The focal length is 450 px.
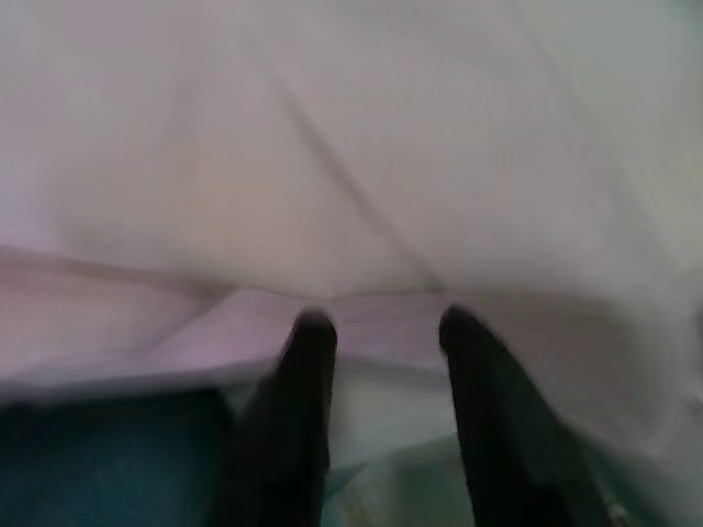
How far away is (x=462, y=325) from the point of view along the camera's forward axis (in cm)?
9.1

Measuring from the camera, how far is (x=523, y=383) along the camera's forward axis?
0.074m

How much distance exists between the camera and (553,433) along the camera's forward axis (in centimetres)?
6.5

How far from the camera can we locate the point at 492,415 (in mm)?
71

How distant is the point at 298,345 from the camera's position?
0.086m

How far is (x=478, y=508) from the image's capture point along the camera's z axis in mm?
76

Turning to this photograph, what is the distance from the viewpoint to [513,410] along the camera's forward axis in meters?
0.069

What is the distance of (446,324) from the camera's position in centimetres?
9.4

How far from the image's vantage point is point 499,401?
7.2 centimetres

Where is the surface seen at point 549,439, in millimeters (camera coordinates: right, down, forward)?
(28, 26, 65)
